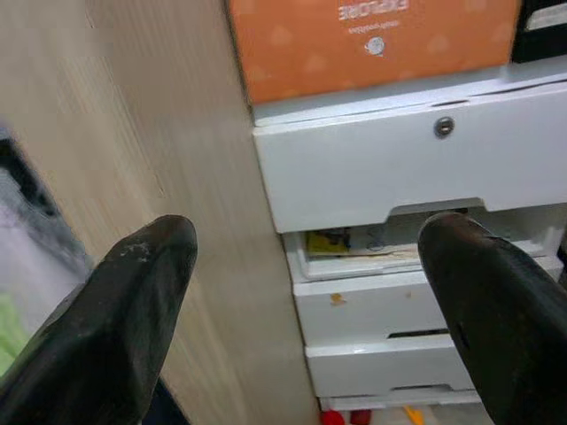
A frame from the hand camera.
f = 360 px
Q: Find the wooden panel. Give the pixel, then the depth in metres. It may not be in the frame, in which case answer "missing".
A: (150, 178), 0.15 metres
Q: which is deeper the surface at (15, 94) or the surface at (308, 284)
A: the surface at (308, 284)
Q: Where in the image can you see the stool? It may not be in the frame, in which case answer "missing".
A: missing
